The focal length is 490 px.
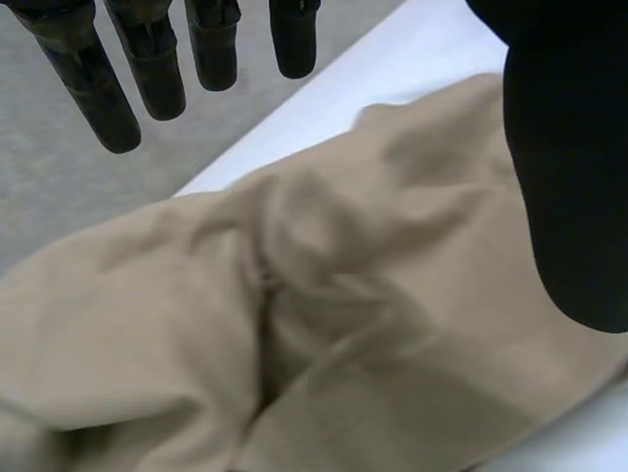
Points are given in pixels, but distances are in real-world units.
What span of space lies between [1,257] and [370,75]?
0.537 meters

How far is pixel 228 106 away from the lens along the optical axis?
30.14 inches

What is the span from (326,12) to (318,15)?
0.049 feet

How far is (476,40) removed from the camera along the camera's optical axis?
0.558 m

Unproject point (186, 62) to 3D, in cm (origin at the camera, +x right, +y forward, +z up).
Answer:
(-18.3, 70.7, 25.0)

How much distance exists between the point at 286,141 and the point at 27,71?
0.329 metres

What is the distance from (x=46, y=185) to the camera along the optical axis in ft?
2.081

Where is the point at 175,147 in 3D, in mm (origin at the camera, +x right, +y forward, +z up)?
(-207, 730, 132)

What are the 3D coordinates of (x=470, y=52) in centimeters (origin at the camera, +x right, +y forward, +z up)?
(17.2, 54.0, 20.1)

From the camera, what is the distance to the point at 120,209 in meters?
0.696

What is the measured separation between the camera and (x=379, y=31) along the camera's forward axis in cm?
81.8

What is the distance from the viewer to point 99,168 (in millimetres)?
670

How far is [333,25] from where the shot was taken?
846mm

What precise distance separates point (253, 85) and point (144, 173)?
8.78 inches

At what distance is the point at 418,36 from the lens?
0.681m

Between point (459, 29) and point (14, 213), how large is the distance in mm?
611

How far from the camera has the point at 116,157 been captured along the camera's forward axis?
2.240 ft
